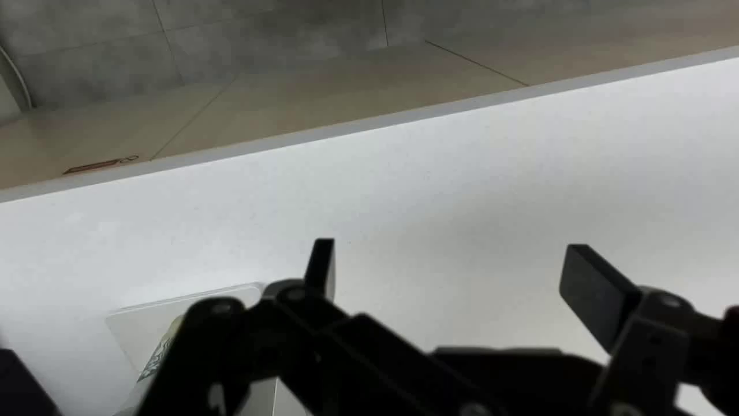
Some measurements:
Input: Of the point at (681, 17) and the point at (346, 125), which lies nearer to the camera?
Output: The point at (346, 125)
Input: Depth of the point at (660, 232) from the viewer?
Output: About 50.4 cm
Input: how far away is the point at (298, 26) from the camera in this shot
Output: About 95.7 cm
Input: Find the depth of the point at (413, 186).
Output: About 45.1 cm
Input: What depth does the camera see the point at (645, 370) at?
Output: About 8.2 cm
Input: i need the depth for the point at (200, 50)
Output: About 97.3 cm
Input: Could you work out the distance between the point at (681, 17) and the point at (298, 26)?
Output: About 72.5 cm
